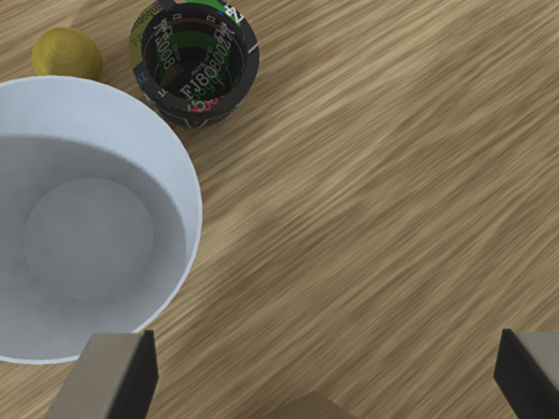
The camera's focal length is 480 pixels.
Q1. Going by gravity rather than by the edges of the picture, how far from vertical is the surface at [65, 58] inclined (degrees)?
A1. 67 deg

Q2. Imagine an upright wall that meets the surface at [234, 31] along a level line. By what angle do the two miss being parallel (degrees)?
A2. 3 deg

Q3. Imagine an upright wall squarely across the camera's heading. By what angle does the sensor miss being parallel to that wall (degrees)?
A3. 74 deg

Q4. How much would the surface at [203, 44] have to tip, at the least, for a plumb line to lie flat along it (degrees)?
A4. 13 deg

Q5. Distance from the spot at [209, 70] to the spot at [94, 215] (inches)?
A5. 3.4 in

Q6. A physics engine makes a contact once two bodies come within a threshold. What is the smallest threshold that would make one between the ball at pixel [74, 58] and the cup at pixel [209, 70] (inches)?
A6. 0.6 in

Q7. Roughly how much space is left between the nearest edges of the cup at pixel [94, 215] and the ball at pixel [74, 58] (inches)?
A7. 1.1 in

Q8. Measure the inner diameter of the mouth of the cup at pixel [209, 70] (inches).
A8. 1.7 in

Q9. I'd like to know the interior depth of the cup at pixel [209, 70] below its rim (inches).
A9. 1.4 in

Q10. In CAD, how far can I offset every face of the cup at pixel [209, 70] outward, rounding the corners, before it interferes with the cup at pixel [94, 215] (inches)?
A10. 0.6 in

